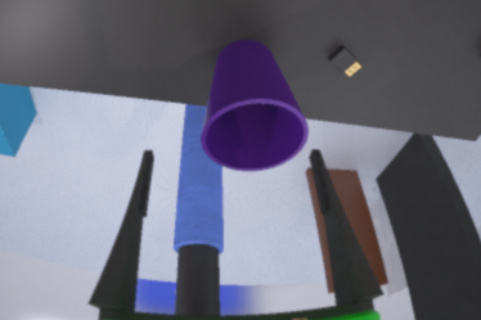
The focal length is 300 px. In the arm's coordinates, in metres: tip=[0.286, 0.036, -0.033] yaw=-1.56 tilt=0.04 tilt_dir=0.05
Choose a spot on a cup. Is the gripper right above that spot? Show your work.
Cup: pixel (256, 124)
Going straight down, the gripper lands at: (230, 108)
Gap right in the picture ≈ 0.024 m
Gap up in the picture ≈ -0.053 m
Picture right, in the arm's axes = (cos(yaw), sin(yaw)) = (cos(-1.56), sin(-1.56)) = (0.011, -1.000)
Picture up, in the arm's axes = (-sin(yaw), cos(yaw)) = (1.000, 0.011)
Move = gap right * picture right + gap up * picture up = 0.024 * (0.011, -1.000) + (-0.053) * (1.000, 0.011) = (-0.053, -0.025) m
Goal = tip + move = (0.286, 0.036) + (-0.053, -0.025) = (0.233, 0.011) m
Distance to move = sqrt((-0.053)^2 + (-0.025)^2) = 0.059 m
Lined up (within 0.02 m)? 0.059 >= 0.02, so no
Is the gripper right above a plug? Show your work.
Plug: pixel (344, 61)
Going straight down, the gripper lands at: (230, 108)
Gap right in the picture ≈ 0.101 m
Gap up in the picture ≈ -0.015 m, after correcting for the viewing angle (in raw pixels, the point is above the landing spot)
Picture right, in the arm's axes = (cos(yaw), sin(yaw)) = (cos(-1.56), sin(-1.56)) = (0.011, -1.000)
Picture up, in the arm's axes = (-sin(yaw), cos(yaw)) = (1.000, 0.011)
Move = gap right * picture right + gap up * picture up = 0.101 * (0.011, -1.000) + (-0.015) * (1.000, 0.011) = (-0.014, -0.101) m
Goal = tip + move = (0.286, 0.036) + (-0.014, -0.101) = (0.272, -0.065) m
Distance to move = sqrt((-0.014)^2 + (-0.101)^2) = 0.102 m
Lined up (within 0.02 m)? 0.102 >= 0.02, so no
